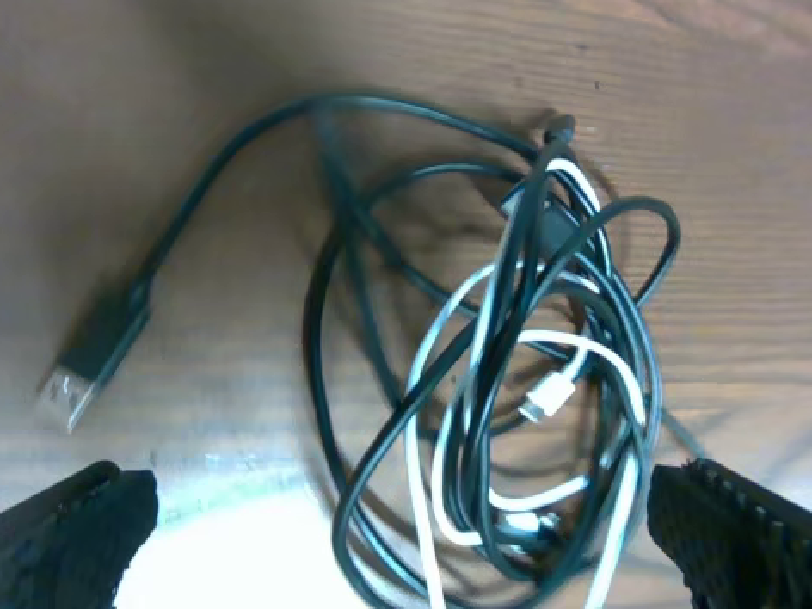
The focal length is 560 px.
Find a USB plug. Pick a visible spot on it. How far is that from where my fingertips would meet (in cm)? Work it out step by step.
Where the fingertips would meet: at (400, 497), depth ≈ 9.5 cm
USB plug: at (116, 319), depth ≈ 16.8 cm
Forward = object depth - fingertip depth = 16.8 - 9.5 = 7.3 cm
Right of the fingertips ≈ -8.7 cm
Down from the fingertips ≈ -2.8 cm
Total distance = sqrt(forward^2 + right^2 + down^2) = sqrt(7.3^2 + (-8.7)^2 + (-2.8)^2) = 11.7 cm
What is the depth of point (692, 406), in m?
0.25
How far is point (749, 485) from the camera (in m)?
0.08
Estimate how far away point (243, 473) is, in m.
0.18
